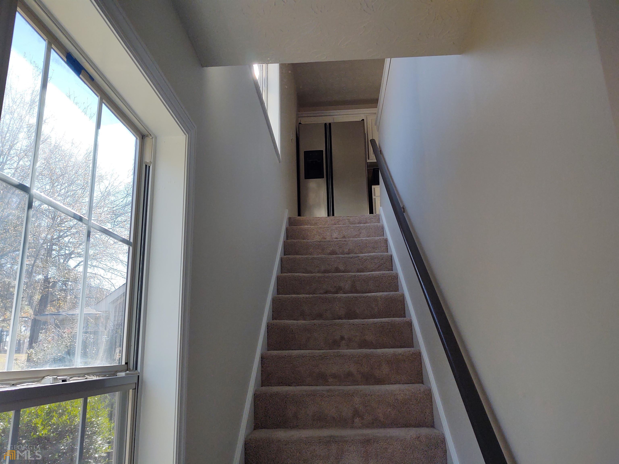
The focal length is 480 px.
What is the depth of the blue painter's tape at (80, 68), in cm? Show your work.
Opposite edges: (67, 53), (93, 81)
True span ≈ 9.6 cm
Span in the image = √((93 - 67)² + (81 - 53)²) = 38 px
Depth = focal length × true span / span in the image = 480 × 9.6 / 38 = 121.3 cm
